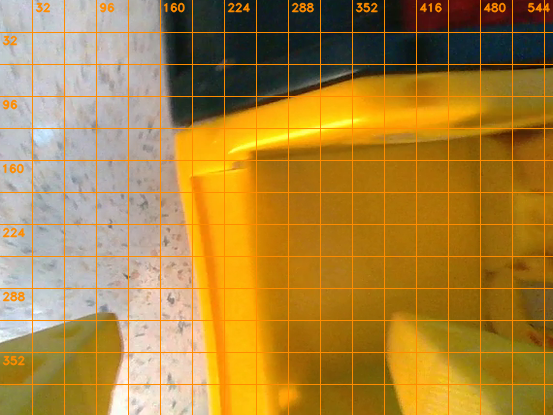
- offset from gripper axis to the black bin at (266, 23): 6mm right, 65mm up
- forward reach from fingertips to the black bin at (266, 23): 106mm
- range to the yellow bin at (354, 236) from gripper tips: 85mm
